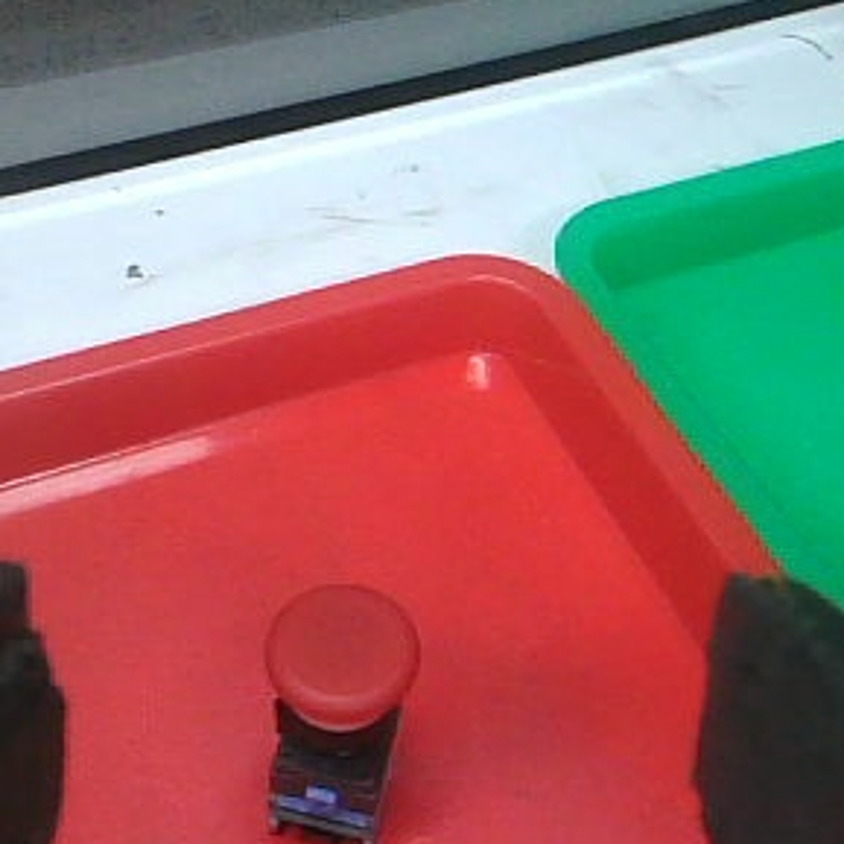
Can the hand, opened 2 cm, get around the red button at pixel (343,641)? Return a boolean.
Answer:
false
